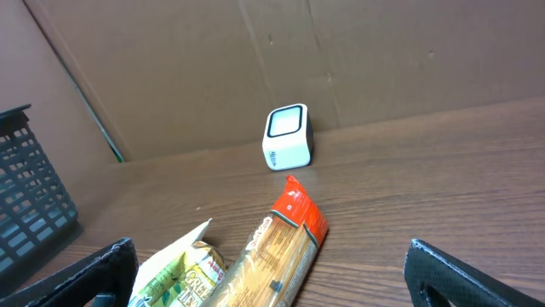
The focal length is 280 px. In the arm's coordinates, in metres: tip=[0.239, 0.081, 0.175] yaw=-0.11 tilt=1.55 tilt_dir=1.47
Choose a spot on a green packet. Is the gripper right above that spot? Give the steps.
Green packet: pixel (180, 274)
Going straight down, the gripper lands: below the image
Gap right in the image: about -0.160 m
Gap up in the image: about 0.152 m
Image right, in the arm's axes = (cos(yaw), sin(yaw)) = (cos(-0.11), sin(-0.11)) = (0.994, -0.110)
Image up, in the arm's axes = (-sin(yaw), cos(yaw)) = (0.110, 0.994)
Move = gap right * image right + gap up * image up = -0.160 * (0.994, -0.110) + 0.152 * (0.110, 0.994) = (-0.142, 0.169) m
New position = tip + move = (0.239, 0.081) + (-0.142, 0.169) = (0.097, 0.250) m
Length of the move = sqrt((-0.142)^2 + 0.169^2) = 0.221 m
Lined up (within 0.02 m)? 0.221 >= 0.02, so no
